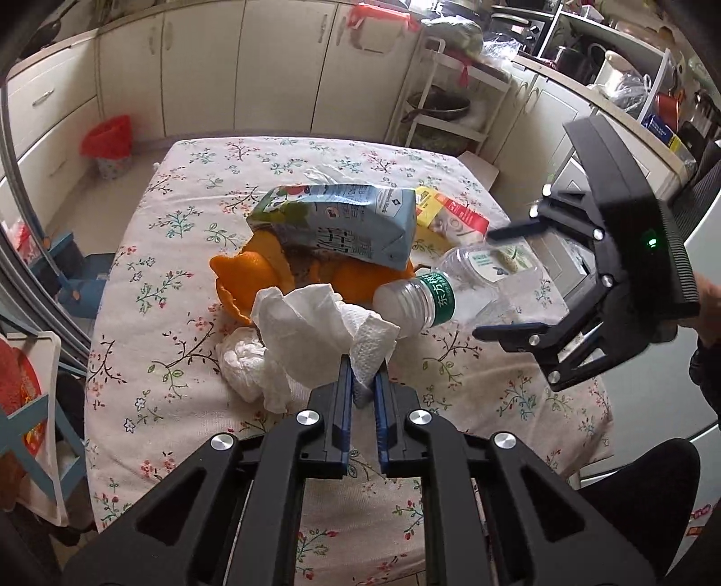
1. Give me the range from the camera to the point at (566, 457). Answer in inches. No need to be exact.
It's roughly 6 in from the lens.
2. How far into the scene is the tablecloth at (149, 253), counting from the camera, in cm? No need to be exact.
It's about 20 cm away.
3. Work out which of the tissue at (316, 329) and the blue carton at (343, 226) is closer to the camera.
It's the tissue.
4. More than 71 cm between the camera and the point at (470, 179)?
No
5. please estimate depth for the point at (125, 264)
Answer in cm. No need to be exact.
I'd say 18 cm.
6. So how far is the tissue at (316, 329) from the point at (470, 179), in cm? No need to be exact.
Somewhere around 41 cm.
